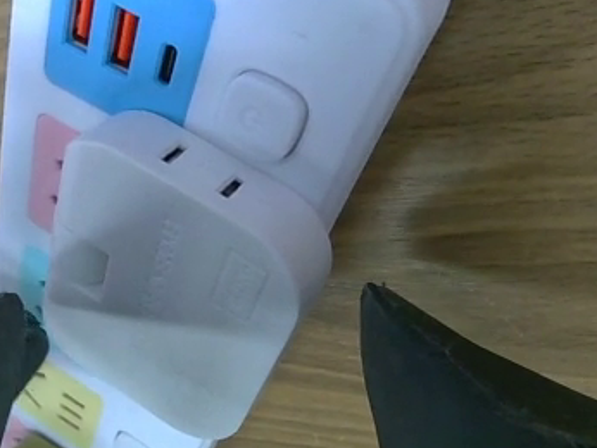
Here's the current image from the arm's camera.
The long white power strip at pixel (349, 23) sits 10.8 cm from the camera.
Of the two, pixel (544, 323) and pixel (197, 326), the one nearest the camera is pixel (197, 326).
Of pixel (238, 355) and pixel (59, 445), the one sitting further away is pixel (59, 445).
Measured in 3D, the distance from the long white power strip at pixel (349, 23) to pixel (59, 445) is 17.2 cm.
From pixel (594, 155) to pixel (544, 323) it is 4.2 cm.
